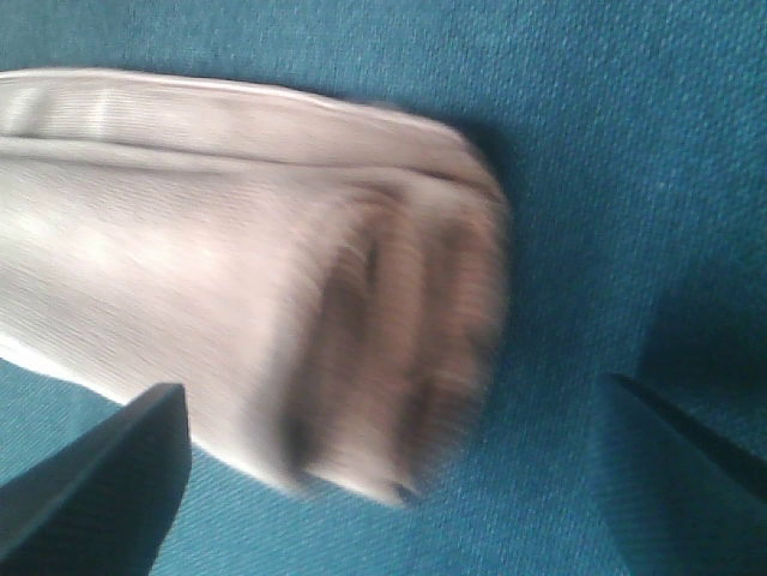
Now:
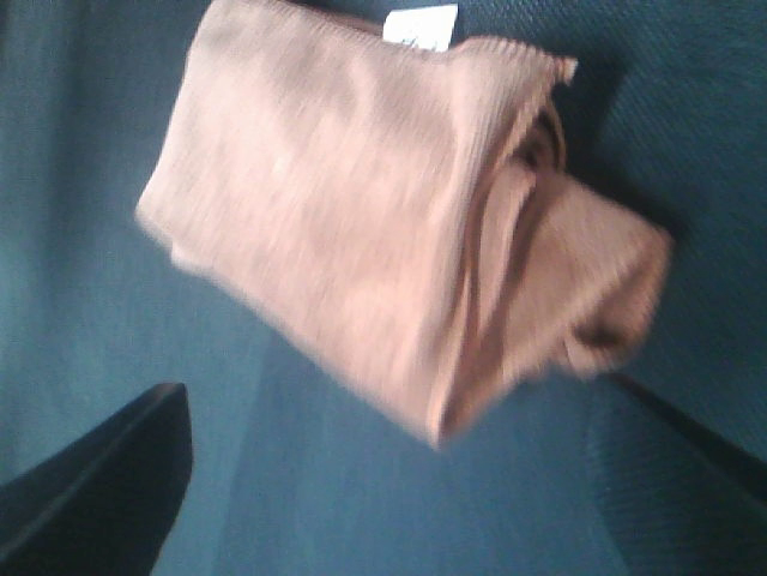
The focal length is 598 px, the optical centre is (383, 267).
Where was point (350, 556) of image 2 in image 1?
out of view
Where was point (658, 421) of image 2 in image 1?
on the gripper
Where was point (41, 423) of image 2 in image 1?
out of view
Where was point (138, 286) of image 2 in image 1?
out of view
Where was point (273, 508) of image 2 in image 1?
out of view
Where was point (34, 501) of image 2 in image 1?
on the gripper
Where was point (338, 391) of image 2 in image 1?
hidden
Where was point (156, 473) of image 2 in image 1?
on the gripper
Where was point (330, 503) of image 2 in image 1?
out of view
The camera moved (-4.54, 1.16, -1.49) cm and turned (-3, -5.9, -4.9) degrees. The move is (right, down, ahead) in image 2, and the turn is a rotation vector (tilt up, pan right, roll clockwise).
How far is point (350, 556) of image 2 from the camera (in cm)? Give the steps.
Match in image 1: out of view, so can't triangulate
Depth ≈ 24.2 cm
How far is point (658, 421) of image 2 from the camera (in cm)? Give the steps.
Match in image 1: it moves with the camera, so can't triangulate
Depth ≈ 9.6 cm
